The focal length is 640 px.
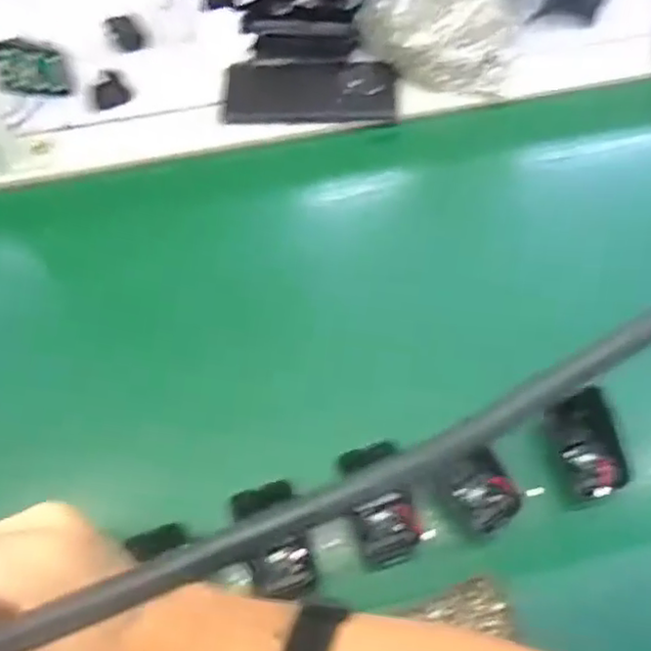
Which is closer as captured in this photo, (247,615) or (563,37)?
(247,615)

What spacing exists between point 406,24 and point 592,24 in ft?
0.683

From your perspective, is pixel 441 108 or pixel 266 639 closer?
pixel 266 639

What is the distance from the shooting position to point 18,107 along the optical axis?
62.8cm

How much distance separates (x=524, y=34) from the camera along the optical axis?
62.2cm

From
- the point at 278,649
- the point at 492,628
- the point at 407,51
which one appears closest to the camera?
the point at 278,649

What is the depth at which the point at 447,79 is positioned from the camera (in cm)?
60.7

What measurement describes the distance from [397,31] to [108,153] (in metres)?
0.273

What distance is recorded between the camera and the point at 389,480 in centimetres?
12.7

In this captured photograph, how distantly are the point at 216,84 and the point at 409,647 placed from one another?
513mm

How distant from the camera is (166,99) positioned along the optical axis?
0.617 metres

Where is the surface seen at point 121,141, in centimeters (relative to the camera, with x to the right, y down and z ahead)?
(-17.8, -16.1, 59.0)

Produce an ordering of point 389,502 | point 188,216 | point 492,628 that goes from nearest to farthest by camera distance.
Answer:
point 492,628, point 389,502, point 188,216

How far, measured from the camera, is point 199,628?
0.270 metres

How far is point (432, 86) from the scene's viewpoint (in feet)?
2.006

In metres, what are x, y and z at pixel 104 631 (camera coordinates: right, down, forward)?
(-0.088, 0.123, 0.255)

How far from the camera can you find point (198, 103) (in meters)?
0.607

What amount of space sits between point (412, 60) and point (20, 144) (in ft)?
1.137

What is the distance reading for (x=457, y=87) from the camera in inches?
23.91

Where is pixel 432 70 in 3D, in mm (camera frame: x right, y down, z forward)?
(96, -225, 585)

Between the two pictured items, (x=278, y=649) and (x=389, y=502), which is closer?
(x=278, y=649)

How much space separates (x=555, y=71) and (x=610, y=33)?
3.46 inches

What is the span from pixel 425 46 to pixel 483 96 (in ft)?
0.224
